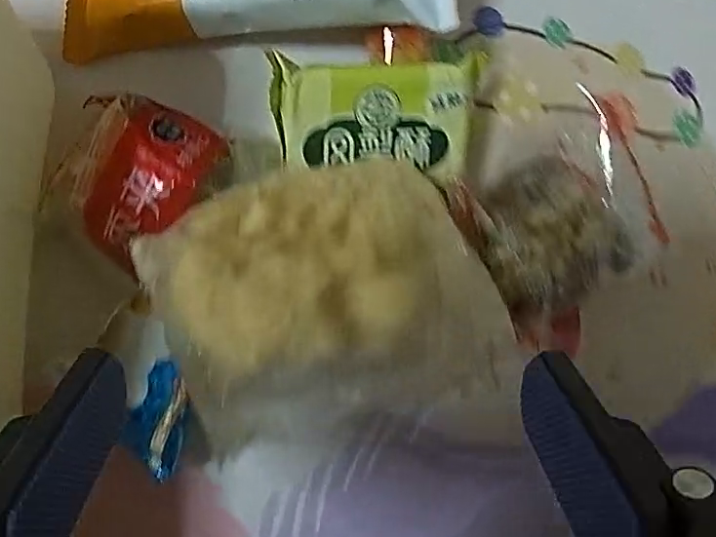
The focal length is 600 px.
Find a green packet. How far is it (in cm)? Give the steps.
Position in the image: (379, 127)
Edge pixels: (271, 113), (469, 111)
Span in pixels = sqrt((469 - 271)^2 + (113 - 111)^2) = 198 px
Actual span: about 6.0 cm
Distance from the camera = focal length * actual span / span in pixels = 600 * 6.0 / 198 = 18.2 cm
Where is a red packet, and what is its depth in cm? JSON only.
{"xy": [145, 175], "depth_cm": 16.1}
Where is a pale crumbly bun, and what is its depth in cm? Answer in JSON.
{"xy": [331, 292], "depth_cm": 13.7}
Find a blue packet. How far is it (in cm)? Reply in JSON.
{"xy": [155, 409], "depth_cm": 16.4}
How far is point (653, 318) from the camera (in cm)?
20.5
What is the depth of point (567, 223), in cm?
17.4
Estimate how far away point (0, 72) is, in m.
0.138
